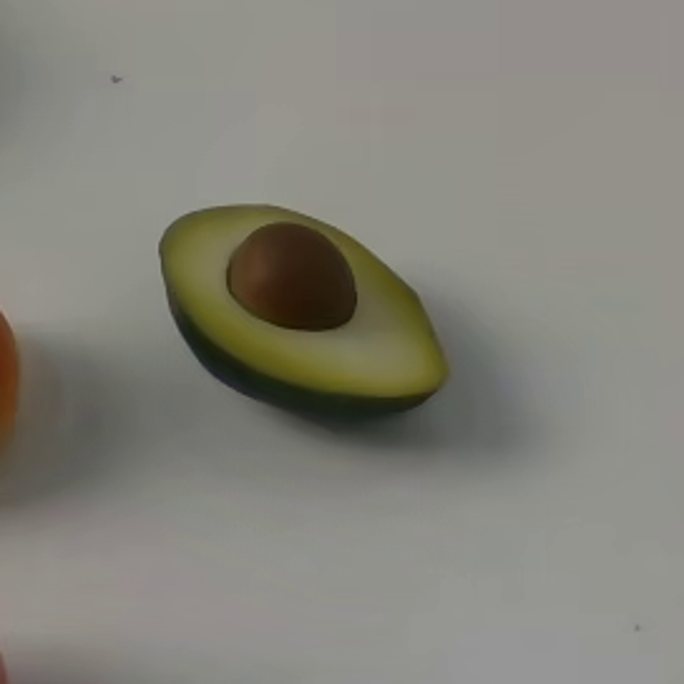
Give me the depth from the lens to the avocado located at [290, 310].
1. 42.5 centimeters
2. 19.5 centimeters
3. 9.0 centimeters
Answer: 1
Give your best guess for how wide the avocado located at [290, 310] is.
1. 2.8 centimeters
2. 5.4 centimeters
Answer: 2
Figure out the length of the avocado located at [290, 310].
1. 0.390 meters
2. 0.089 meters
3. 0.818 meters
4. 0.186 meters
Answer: 2
